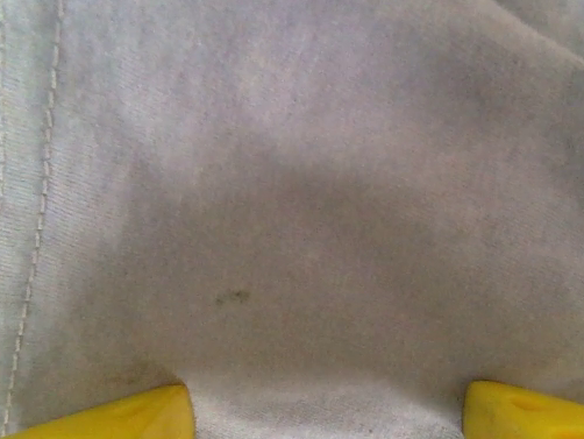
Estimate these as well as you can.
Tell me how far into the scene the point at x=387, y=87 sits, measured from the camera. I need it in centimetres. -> About 8.4 centimetres
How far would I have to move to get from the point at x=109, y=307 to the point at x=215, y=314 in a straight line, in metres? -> About 0.021 metres
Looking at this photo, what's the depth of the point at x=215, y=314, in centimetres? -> About 9.1 centimetres
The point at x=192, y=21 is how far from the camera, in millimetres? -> About 84 millimetres
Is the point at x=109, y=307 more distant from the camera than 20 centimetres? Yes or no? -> No
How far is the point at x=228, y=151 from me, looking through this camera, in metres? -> About 0.087 metres
